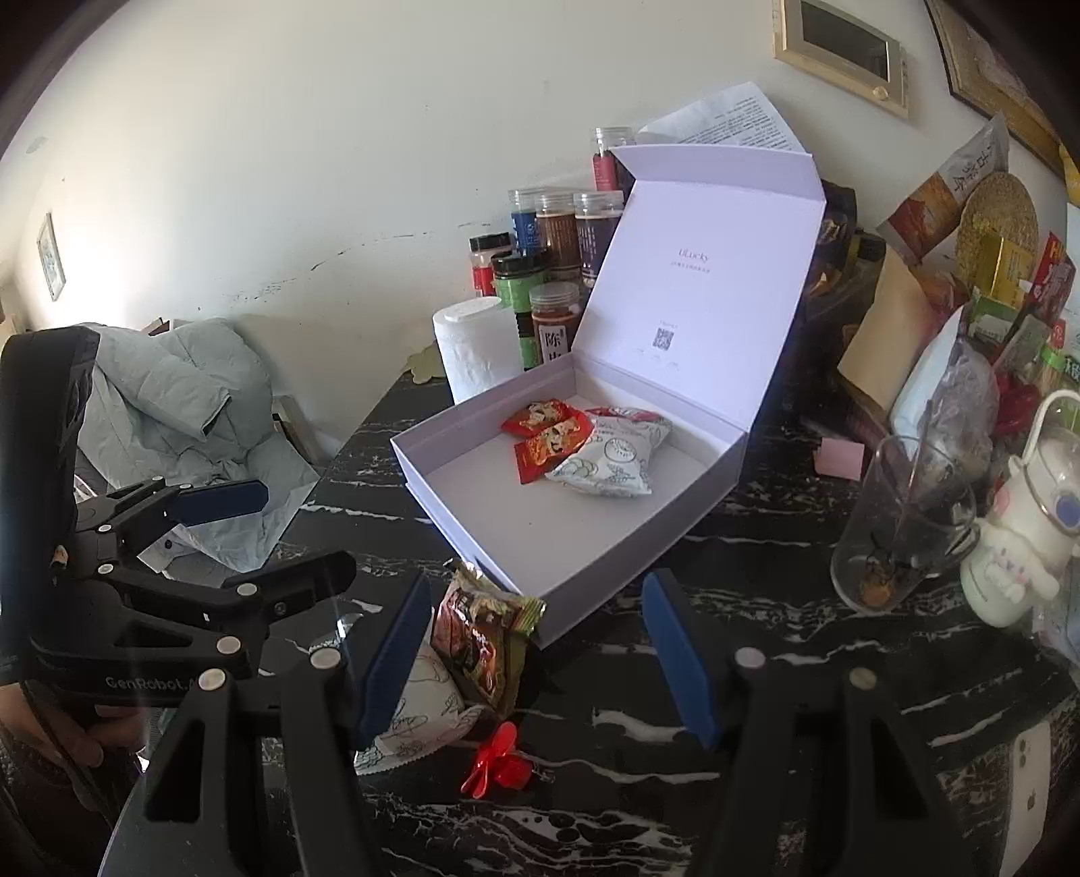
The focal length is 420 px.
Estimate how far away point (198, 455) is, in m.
0.628
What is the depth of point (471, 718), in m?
0.206
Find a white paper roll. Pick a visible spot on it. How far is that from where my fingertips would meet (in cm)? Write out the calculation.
Where the fingertips would meet: at (539, 581), depth: about 12.9 cm
White paper roll: at (478, 330), depth: about 39.2 cm
Ahead = object depth - fingertip depth = 39.2 - 12.9 = 26.3 cm
Right of the fingertips: about -5.8 cm
Down from the fingertips: about -17.2 cm
Total distance = sqrt(ahead^2 + right^2 + down^2) = sqrt(26.3^2 + (-5.8)^2 + (-17.2)^2) = 32.0 cm
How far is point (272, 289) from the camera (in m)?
0.683
